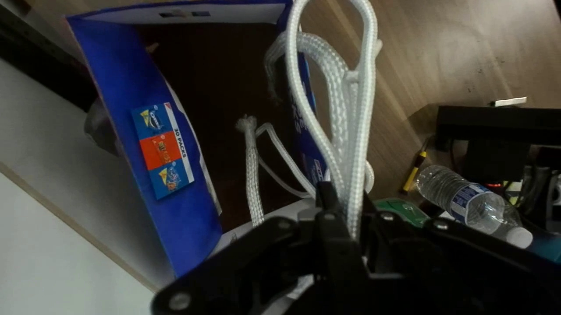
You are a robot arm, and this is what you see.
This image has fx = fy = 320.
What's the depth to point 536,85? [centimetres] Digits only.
55.7

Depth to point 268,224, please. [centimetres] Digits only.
12.0

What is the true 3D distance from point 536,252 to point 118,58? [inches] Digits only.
30.2

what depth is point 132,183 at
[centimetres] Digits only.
38.4

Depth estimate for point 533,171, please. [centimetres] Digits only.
57.8

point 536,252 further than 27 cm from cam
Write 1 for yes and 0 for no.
1

